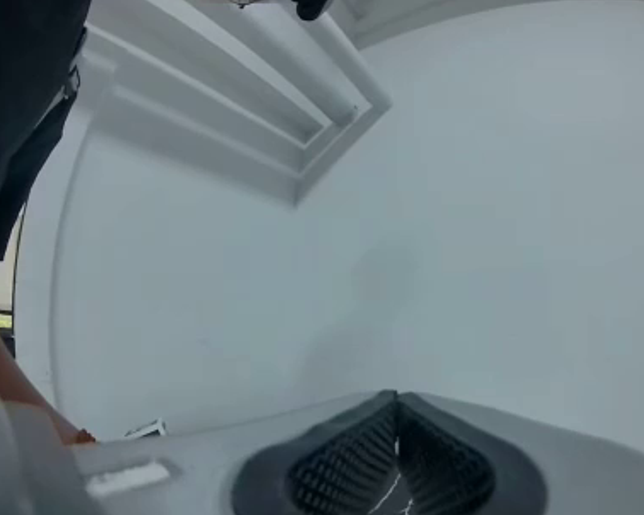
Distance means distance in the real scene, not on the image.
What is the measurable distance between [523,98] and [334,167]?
878mm

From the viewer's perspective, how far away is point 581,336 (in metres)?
0.470

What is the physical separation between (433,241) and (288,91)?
1.006 meters

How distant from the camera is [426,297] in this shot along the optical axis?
0.827 meters

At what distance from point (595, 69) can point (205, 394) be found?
198.8 centimetres

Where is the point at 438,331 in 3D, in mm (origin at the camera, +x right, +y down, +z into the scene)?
(382, 251, 778)

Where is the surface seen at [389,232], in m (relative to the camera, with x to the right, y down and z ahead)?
(0.257, -0.098, 0.973)

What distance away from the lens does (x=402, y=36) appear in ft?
3.677

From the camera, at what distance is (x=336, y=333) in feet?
3.510

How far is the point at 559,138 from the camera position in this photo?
0.578 metres

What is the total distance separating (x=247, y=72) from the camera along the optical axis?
1.050 metres

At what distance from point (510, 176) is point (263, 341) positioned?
1237mm

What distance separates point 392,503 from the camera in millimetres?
428

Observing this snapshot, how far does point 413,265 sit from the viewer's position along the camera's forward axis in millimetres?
883

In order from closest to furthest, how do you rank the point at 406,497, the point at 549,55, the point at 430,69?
the point at 406,497 < the point at 549,55 < the point at 430,69

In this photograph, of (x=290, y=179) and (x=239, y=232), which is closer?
(x=239, y=232)

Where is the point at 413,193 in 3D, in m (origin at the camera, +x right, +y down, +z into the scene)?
(0.340, -0.250, 0.929)

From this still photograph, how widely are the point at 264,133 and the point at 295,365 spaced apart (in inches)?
45.66

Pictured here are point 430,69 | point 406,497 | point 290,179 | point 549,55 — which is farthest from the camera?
point 290,179

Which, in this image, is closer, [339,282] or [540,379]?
[540,379]

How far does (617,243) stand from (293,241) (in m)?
1.333

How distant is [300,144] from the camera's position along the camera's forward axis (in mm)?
1436

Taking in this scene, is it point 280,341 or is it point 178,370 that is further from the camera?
point 280,341
